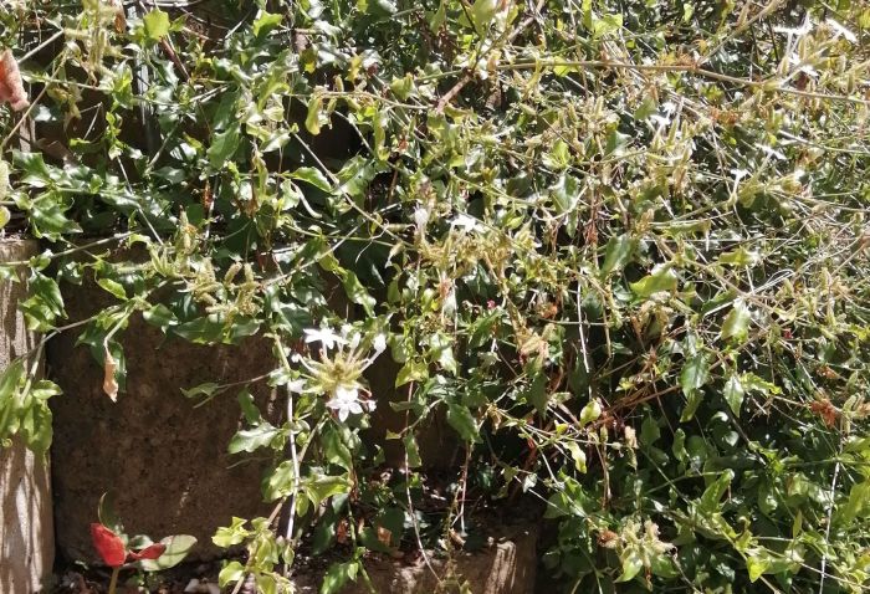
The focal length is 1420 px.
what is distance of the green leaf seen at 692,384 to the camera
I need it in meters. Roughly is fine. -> 0.86 m
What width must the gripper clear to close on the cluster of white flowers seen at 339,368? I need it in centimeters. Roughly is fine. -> 5 cm
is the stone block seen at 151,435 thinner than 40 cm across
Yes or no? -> Yes
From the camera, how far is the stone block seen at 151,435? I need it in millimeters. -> 901 mm
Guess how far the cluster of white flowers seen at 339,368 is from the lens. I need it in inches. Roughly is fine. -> 28 in
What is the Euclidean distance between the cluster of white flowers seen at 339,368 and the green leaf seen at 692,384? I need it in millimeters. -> 251 mm
